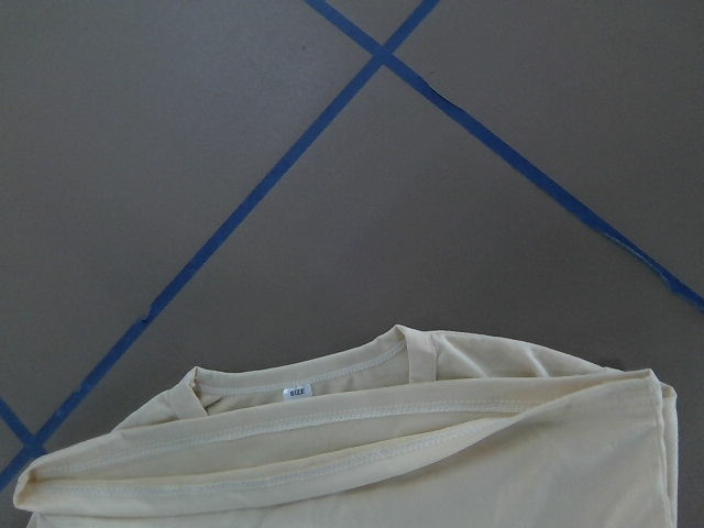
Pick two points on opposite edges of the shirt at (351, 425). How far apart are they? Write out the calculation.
Actual size ≈ 36.8 cm
Endpoints: (118, 425), (675, 425)
Apparent size = 675 − 118 = 557 px
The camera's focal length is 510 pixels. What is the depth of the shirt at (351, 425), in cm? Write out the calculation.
Distance = focal length × actual size ÷ apparent size = 510 × 36.8 ÷ 557 = 33.7 cm
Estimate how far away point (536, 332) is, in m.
0.337
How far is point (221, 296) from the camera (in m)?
0.372
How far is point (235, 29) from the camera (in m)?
0.400
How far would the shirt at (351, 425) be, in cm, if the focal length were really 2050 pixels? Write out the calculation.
Distance = focal length × actual size ÷ apparent size = 2050 × 36.8 ÷ 557 = 135.4 cm
